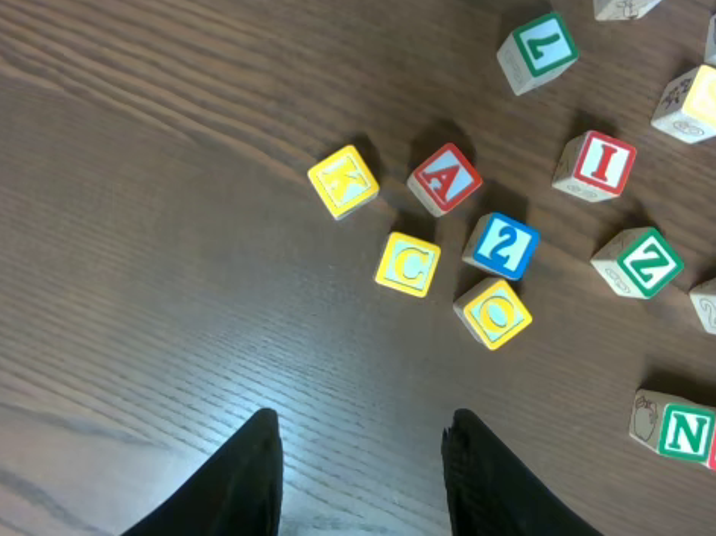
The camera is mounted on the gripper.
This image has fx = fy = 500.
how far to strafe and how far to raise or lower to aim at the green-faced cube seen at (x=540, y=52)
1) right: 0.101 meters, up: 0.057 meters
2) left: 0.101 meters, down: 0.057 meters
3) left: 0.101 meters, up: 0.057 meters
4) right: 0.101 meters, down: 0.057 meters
1
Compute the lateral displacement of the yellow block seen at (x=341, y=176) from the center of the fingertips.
left: 0.009 meters
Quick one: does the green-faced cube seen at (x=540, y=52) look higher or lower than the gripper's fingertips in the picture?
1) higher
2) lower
1
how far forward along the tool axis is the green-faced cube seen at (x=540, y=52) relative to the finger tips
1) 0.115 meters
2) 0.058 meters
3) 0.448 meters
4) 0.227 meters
4
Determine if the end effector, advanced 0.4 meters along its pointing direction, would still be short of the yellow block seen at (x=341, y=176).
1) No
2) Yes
1
